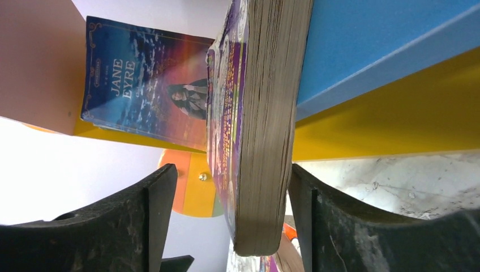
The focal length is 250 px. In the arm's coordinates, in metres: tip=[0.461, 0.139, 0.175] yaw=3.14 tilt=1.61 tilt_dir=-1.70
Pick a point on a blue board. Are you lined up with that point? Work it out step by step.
Blue board: at (378, 39)
Where the gripper would land if lowered vertically: (440, 203)
Error right in the picture ≈ 0.098 m (measured in the arm's xy plane; from this camera angle, the point appears left of the landing spot)
Error up in the picture ≈ -0.033 m (measured in the arm's xy plane; from this camera angle, the point appears above the landing spot)
Picture right, in the arm's axes = (cos(yaw), sin(yaw)) = (cos(3.14), sin(3.14)) = (-1.000, 0.002)
Picture up, in the arm's axes = (-sin(yaw), cos(yaw)) = (-0.002, -1.000)
Move = error right × picture right + error up × picture up = 0.098 × (-1.000, 0.002) + (-0.033) × (-0.002, -1.000) = (-0.098, 0.033) m
Goal = tip + move = (0.461, 0.139) + (-0.098, 0.033) = (0.363, 0.172) m
Length of the move = √((-0.098)² + 0.033²) = 0.103 m
Lined up (within 0.02 m)? 0.103 ≥ 0.02, so no
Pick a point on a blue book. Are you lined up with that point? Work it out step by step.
Blue book: at (145, 94)
Where the gripper would land if lowered vertically: (440, 203)
Error right in the picture ≈ -0.102 m
Error up in the picture ≈ 0.193 m
Picture right, in the arm's axes = (cos(yaw), sin(yaw)) = (cos(3.14), sin(3.14)) = (-1.000, 0.002)
Picture up, in the arm's axes = (-sin(yaw), cos(yaw)) = (-0.002, -1.000)
Move = error right × picture right + error up × picture up = -0.102 × (-1.000, 0.002) + 0.193 × (-0.002, -1.000) = (0.102, -0.193) m
Goal = tip + move = (0.461, 0.139) + (0.102, -0.193) = (0.563, -0.054) m
Length of the move = √(0.102² + (-0.193)²) = 0.218 m
Lined up (within 0.02 m)? 0.218 ≥ 0.02, so no
